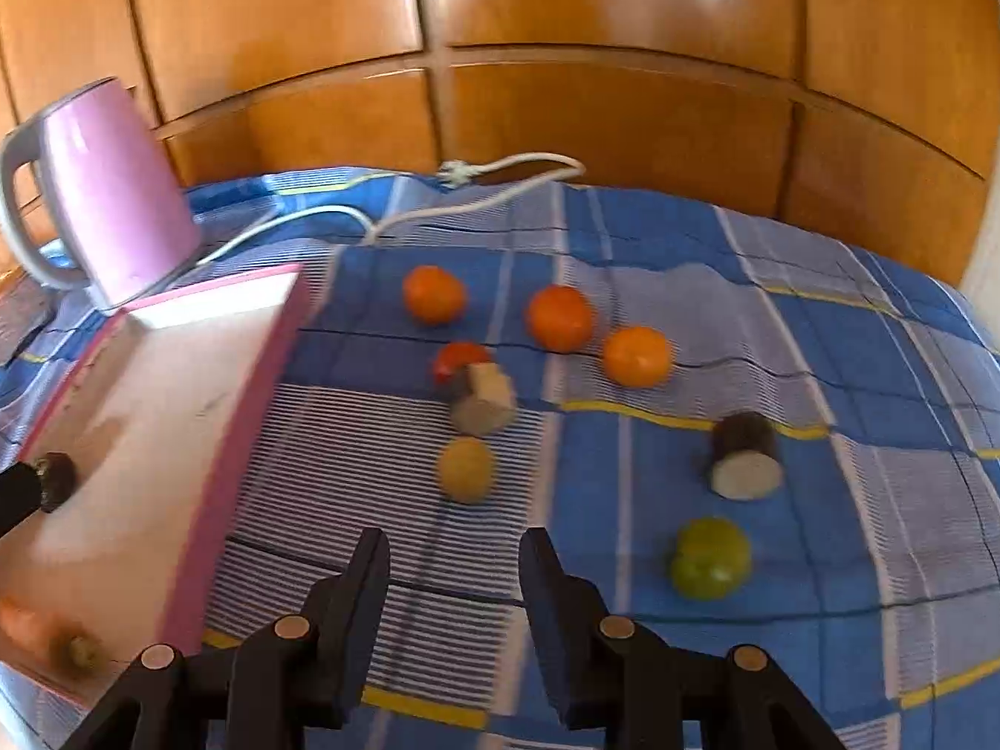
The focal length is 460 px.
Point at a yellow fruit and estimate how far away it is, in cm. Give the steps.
Pixel: (464, 461)
Edges: (460, 503), (470, 437)
Size in pixels = √((470 - 460)² + (503 - 437)²) = 67 px
True size ≈ 2.8 cm
Distance = focal length · true size / size in pixels = 460 · 2.8 / 67 = 19.2 cm
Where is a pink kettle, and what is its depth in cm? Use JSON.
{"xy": [118, 209], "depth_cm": 31.1}
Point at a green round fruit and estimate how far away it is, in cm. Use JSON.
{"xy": [712, 561], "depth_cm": 14.0}
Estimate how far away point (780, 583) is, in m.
0.147
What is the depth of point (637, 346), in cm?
22.3
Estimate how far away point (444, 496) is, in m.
0.201
